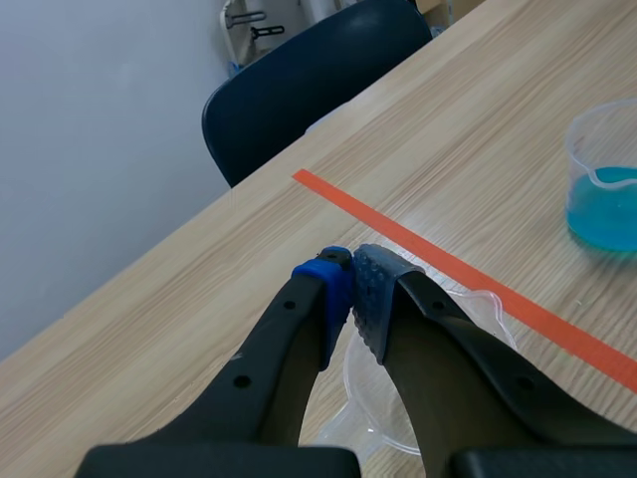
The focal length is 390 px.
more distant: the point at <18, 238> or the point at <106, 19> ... the point at <106, 19>
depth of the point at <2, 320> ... 640 mm
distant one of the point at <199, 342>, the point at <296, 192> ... the point at <296, 192>
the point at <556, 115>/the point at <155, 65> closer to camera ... the point at <556, 115>
